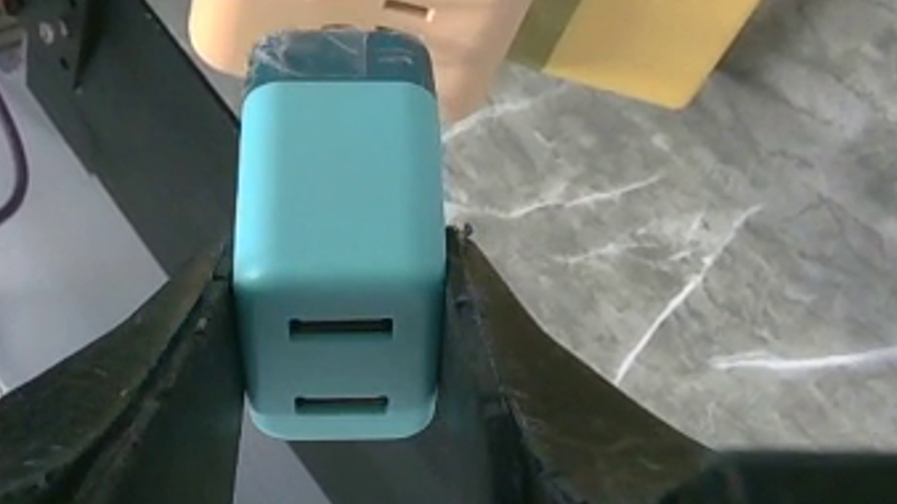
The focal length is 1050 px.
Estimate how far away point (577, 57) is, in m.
0.21
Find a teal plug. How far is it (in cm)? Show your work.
Pixel: (341, 157)
Endpoints: (234, 233), (441, 233)
Size in pixels = 441 - 234 = 207 px
True size: about 2.5 cm
Depth = focal length * true size / size in pixels = 1050 * 2.5 / 207 = 12.7 cm
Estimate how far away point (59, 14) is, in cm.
45.9
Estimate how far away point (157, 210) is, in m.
0.47
